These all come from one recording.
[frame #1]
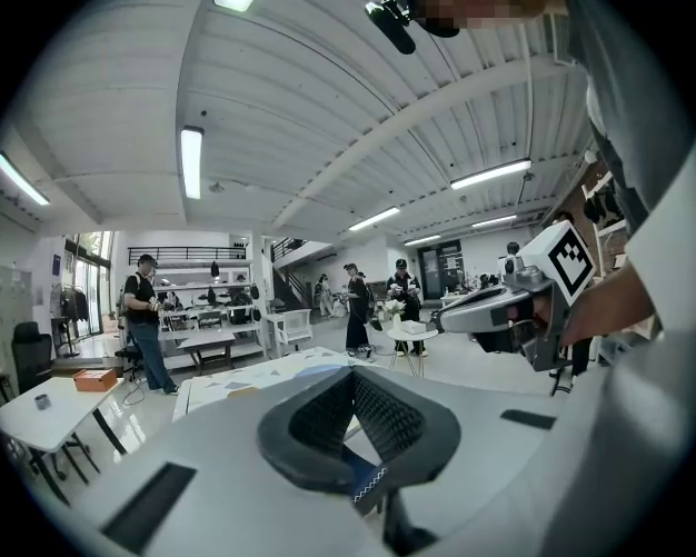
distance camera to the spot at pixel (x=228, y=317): 3.4 m.
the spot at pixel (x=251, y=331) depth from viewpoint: 3.5 m.
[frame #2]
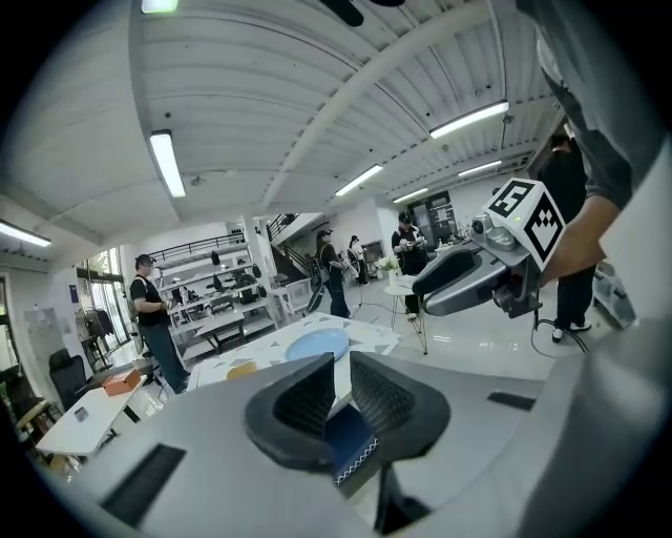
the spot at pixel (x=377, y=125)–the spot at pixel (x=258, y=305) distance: 3.9 m.
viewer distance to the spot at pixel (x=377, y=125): 1.8 m.
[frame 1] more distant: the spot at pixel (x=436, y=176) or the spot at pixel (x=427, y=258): The spot at pixel (x=427, y=258).
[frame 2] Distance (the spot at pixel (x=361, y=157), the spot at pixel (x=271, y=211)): 2.5 m.
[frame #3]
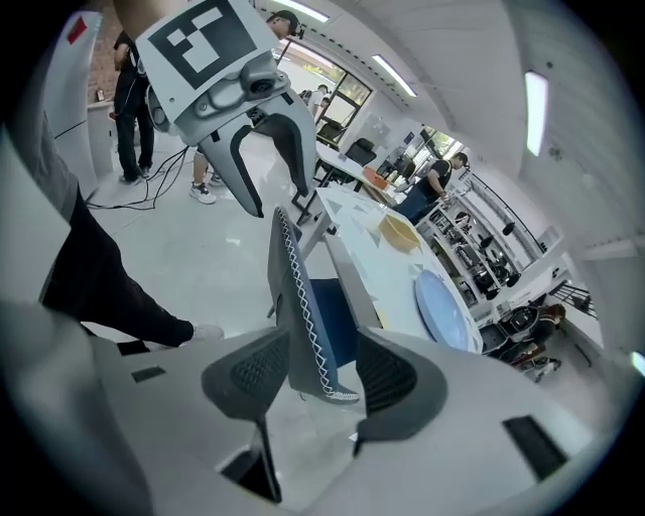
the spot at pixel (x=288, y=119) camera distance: 0.1 m.
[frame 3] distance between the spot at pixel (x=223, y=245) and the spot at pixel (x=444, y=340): 1.3 m.
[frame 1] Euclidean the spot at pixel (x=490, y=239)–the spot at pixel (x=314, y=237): 5.3 m.
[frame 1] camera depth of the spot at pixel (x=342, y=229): 4.6 m.
